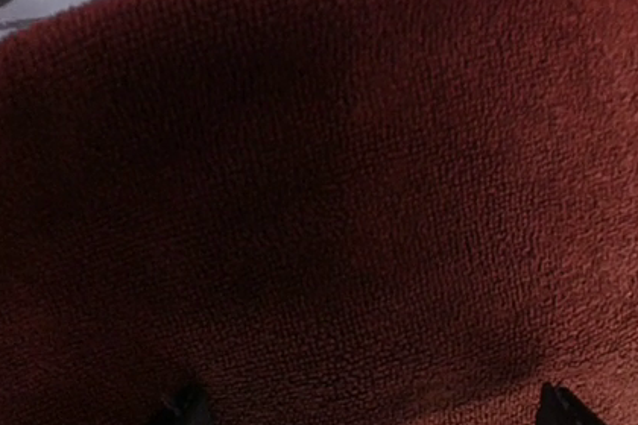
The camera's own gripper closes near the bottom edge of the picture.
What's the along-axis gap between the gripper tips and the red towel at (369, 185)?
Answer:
Around 0.012 meters to go.
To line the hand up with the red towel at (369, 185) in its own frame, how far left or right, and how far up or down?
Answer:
Move 0.001 meters to the left and 0.046 meters up.
